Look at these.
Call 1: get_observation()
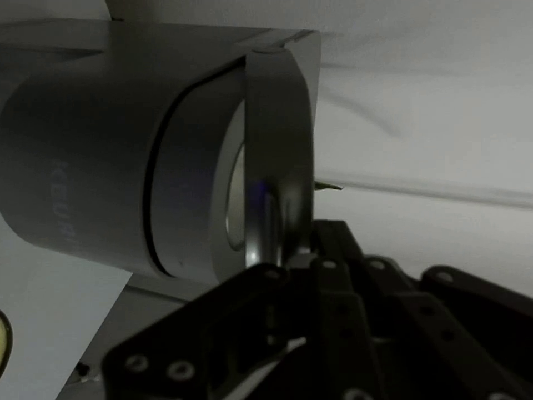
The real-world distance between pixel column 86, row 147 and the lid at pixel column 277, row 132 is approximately 93 mm.
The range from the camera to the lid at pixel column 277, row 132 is 164 mm.
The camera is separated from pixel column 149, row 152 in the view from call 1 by 179 mm.
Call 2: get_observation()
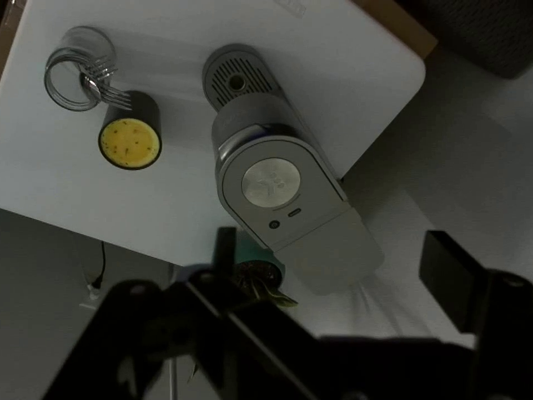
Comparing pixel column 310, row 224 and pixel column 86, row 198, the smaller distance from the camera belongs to pixel column 310, row 224.
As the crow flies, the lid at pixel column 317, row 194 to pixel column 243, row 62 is 285 mm.
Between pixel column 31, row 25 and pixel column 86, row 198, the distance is 320 mm.
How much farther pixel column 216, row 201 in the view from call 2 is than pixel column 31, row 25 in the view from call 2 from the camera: 284 mm.
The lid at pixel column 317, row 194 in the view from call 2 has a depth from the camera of 461 mm.
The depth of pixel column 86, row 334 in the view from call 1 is 637 mm.
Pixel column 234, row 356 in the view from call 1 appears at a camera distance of 106 mm.
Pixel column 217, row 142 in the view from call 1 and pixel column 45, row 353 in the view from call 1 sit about 535 mm from each other.
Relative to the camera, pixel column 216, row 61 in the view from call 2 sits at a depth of 625 mm.
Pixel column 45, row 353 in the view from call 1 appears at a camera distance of 561 mm.
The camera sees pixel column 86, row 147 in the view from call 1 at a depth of 189 mm.
